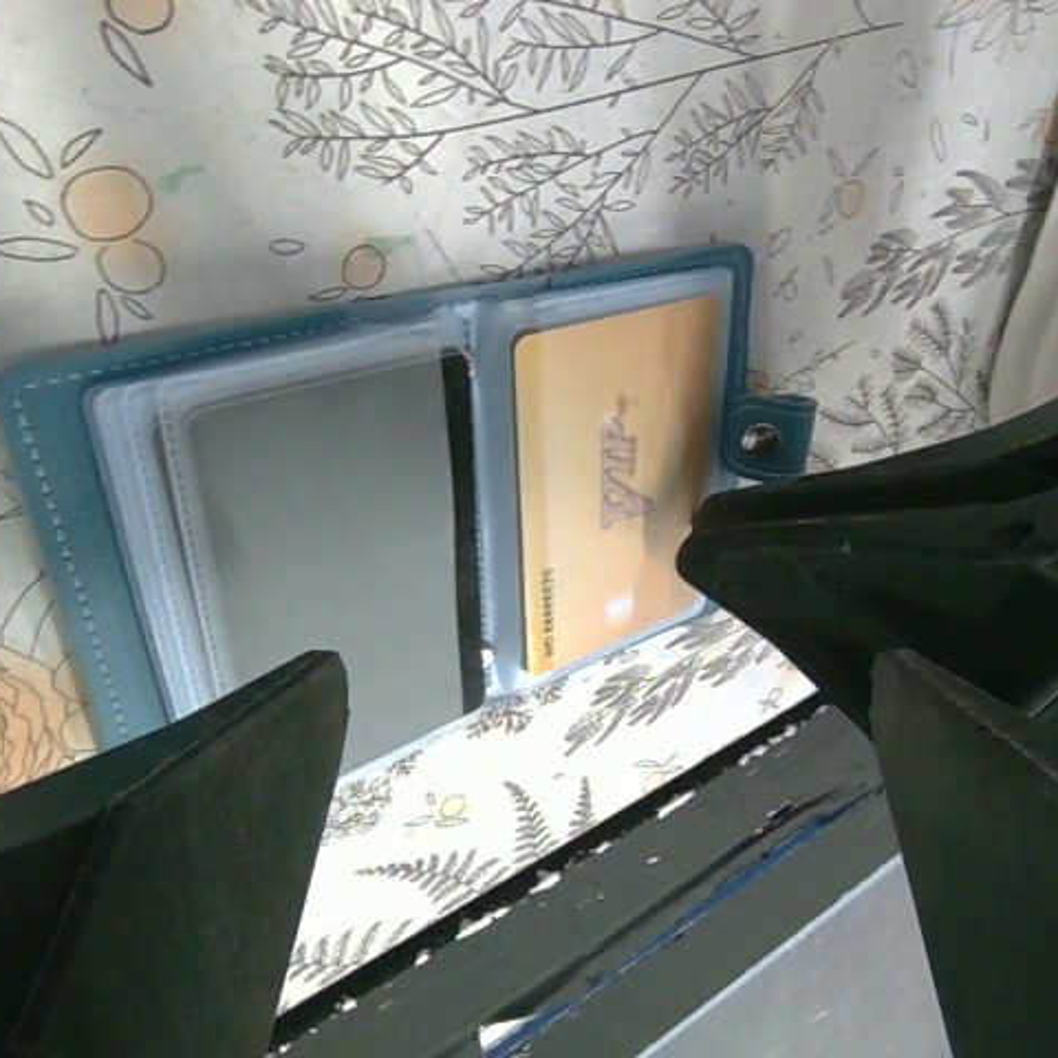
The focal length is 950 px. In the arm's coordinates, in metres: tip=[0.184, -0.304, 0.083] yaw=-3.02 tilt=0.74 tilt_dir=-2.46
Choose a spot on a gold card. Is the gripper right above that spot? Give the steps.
Gold card: pixel (618, 373)
Going straight down, the gripper lands at: (424, 509)
Gap right in the picture ~ 0.049 m
Gap up in the picture ~ 0.019 m
Picture right, in the arm's axes = (cos(yaw), sin(yaw)) = (cos(-3.02), sin(-3.02)) = (-0.993, -0.121)
Picture up, in the arm's axes = (-sin(yaw), cos(yaw)) = (0.121, -0.993)
Move = gap right * picture right + gap up * picture up = 0.049 * (-0.993, -0.121) + 0.019 * (0.121, -0.993) = (-0.046, -0.025) m
Target = tip + move = (0.184, -0.304) + (-0.046, -0.025) = (0.138, -0.329) m
Length of the move = sqrt((-0.046)**2 + (-0.025)**2) = 0.052 m
Lined up (within 0.02 m)? 0.052 >= 0.02, so no
